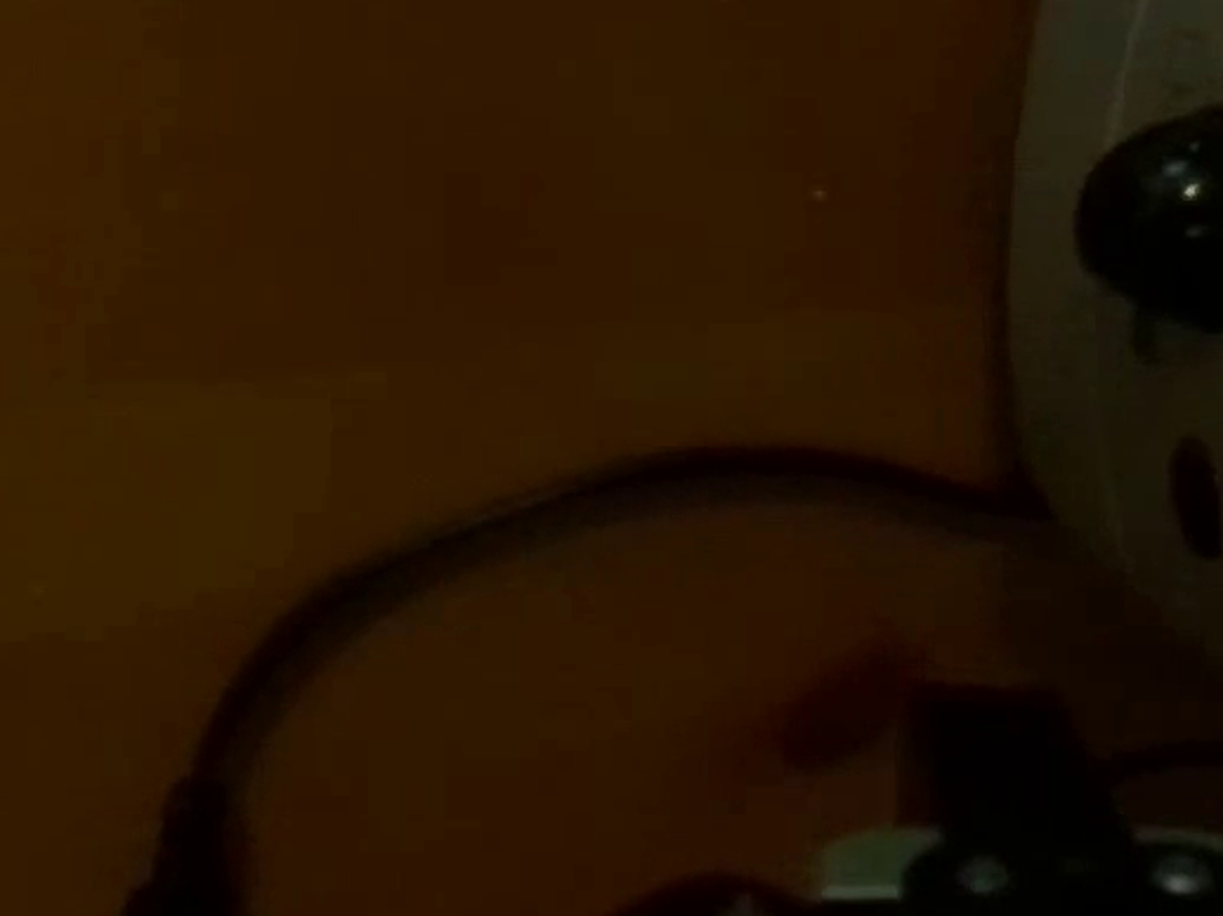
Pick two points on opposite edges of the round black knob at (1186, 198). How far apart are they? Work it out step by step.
Physical size ≈ 2.4 cm
Edge pixels: (1147, 307), (1219, 107)
Apparent size = √((1219 − 1147)² + (307 − 107)²) = 213 px
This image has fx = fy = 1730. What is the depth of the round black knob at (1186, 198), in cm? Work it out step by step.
Distance = focal length × physical size ÷ apparent size = 1730 × 2.4 ÷ 213 = 19.5 cm
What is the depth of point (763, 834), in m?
0.308
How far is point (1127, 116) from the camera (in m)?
0.217
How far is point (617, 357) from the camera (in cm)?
26.2
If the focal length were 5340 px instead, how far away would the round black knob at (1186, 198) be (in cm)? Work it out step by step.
Distance = focal length × physical size ÷ apparent size = 5340 × 2.4 ÷ 213 = 60.2 cm
